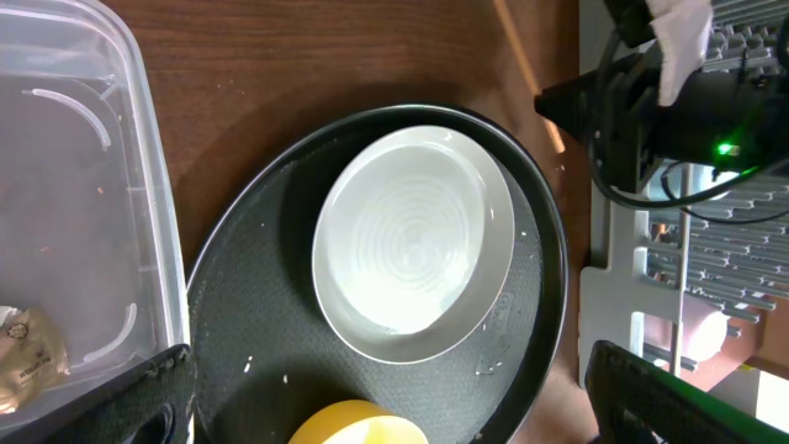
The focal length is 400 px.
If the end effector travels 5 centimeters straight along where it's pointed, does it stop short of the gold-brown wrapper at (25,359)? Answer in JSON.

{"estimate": true}

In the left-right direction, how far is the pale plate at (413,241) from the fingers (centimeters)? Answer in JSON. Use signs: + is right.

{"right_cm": 1.5}

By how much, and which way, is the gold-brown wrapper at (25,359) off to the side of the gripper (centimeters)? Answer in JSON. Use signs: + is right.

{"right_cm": -18.3}

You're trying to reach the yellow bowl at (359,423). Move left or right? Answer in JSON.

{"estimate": "left"}

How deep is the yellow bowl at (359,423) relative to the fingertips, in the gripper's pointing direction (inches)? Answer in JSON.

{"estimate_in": 4.4}

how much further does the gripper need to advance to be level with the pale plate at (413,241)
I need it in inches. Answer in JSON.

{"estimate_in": 8.5}

